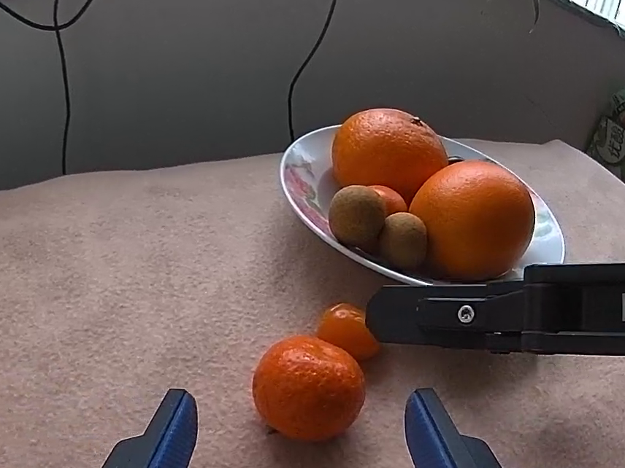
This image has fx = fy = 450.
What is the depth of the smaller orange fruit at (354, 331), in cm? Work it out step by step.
True size: about 2.8 cm
Edges: (323, 313), (380, 346)
Size in the image = sqrt((380 - 323)^2 + (346 - 313)^2) = 66 px
Distance = focal length * true size / size in the image = 450 * 2.8 / 66 = 19.1 cm
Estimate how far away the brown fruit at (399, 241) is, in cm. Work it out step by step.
True size: about 2.3 cm
Edges: (379, 241), (427, 241)
Size in the image = 427 - 379 = 48 px
Distance = focal length * true size / size in the image = 450 * 2.3 / 48 = 21.6 cm
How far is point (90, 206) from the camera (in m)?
0.25
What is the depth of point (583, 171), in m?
0.41
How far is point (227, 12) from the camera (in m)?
0.36
